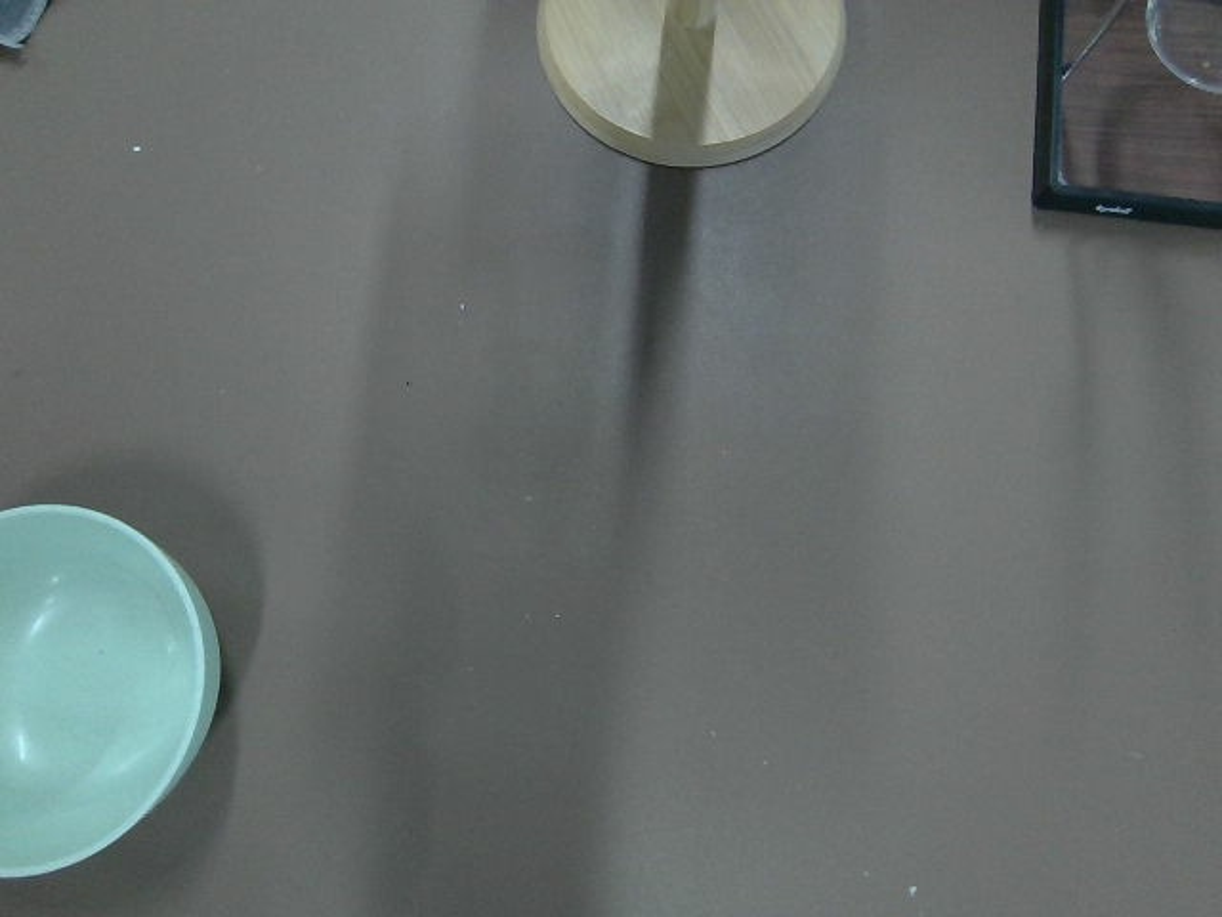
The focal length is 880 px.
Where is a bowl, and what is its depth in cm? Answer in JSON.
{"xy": [107, 635], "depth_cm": 38.1}
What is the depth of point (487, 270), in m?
0.416
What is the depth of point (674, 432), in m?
0.399
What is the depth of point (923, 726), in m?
0.372
